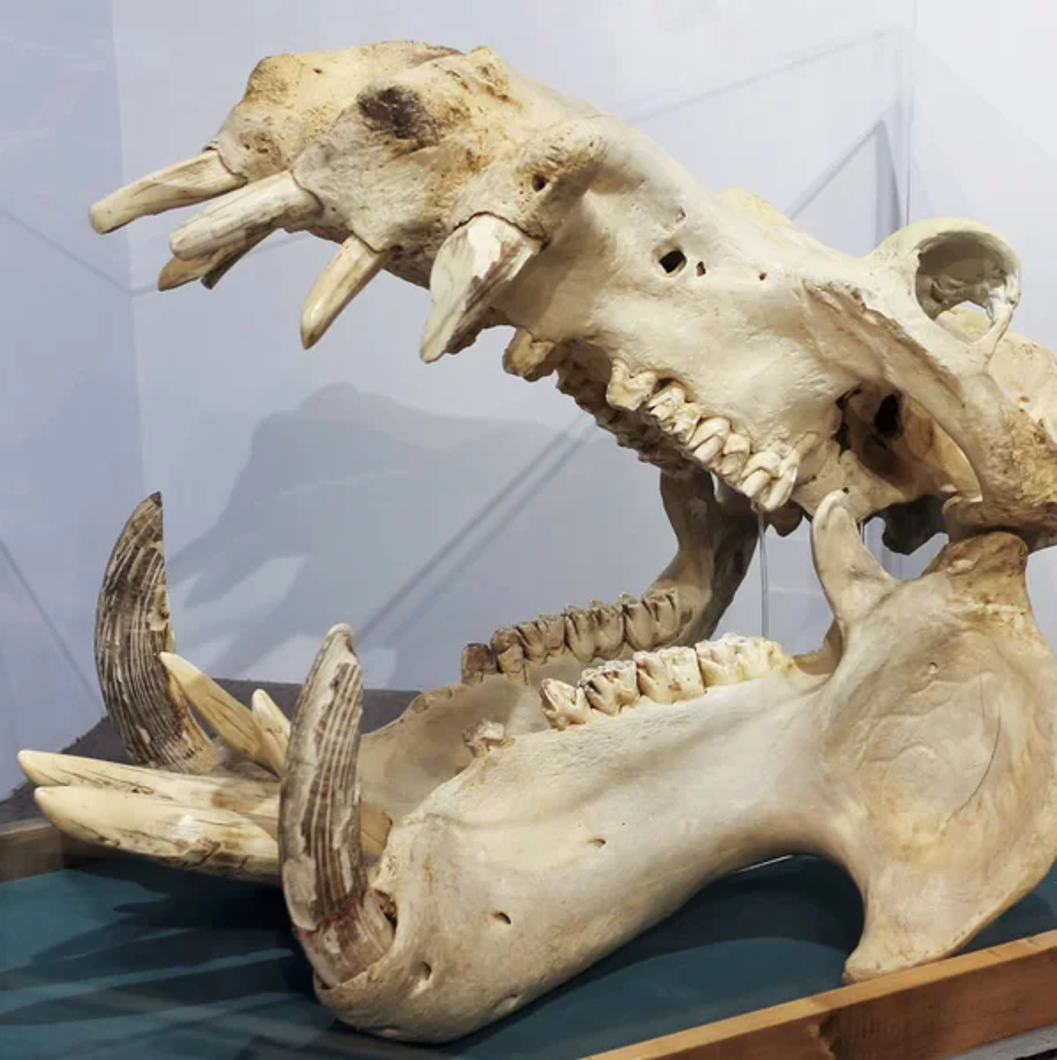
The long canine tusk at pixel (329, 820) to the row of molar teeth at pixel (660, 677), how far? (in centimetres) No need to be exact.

Roughly 26 cm in a straight line.

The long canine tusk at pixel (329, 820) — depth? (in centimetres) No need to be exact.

Roughly 111 cm from the viewpoint.

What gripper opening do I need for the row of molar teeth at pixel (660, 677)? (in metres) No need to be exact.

That'd be about 0.03 m.

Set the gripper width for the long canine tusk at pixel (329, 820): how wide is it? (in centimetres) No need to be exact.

Looks like 5 cm.

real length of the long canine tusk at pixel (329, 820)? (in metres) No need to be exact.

0.20 m, roughly.

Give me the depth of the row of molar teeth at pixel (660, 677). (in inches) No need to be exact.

Maybe 49 in.

